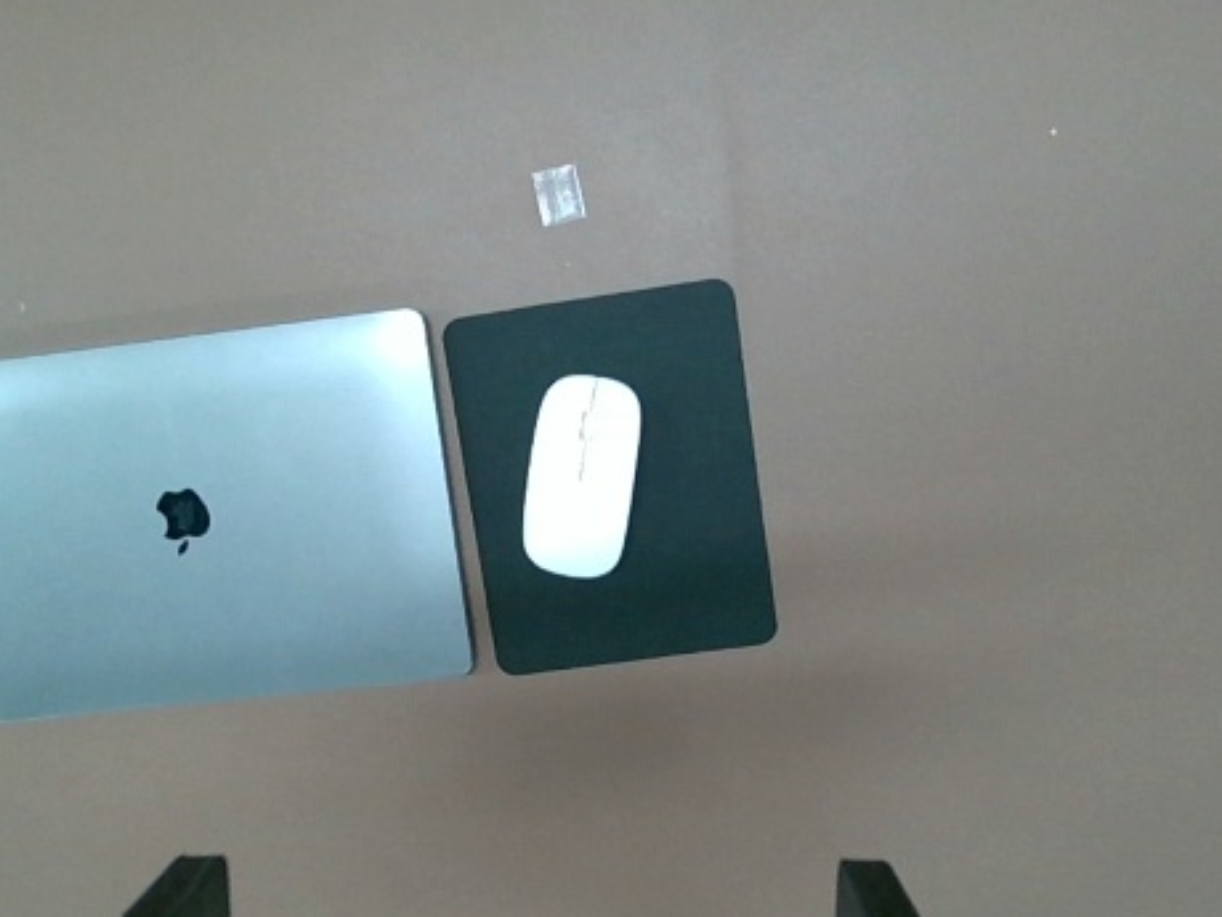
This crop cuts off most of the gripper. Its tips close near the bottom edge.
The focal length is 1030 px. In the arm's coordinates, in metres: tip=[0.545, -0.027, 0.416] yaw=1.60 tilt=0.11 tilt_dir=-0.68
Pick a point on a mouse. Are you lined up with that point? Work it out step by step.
Mouse: at (585, 477)
Spot straight below the gripper: (633, 482)
Gap right in the image ≈ -0.027 m
Gap up in the image ≈ 0.003 m
Image right, in the arm's axes = (cos(yaw), sin(yaw)) = (cos(1.60), sin(1.60)) = (-0.029, 1.000)
Image up, in the arm's axes = (-sin(yaw), cos(yaw)) = (-1.000, -0.029)
Move = gap right × image right + gap up × image up = -0.027 × (-0.029, 1.000) + 0.003 × (-1.000, -0.029) = (-0.002, -0.027) m
Goal = tip + move = (0.545, -0.027) + (-0.002, -0.027) = (0.543, -0.054) m
Length of the move = √((-0.002)² + (-0.027)²) = 0.027 m
Lined up (within 0.02 m)? 0.027 ≥ 0.02, so no
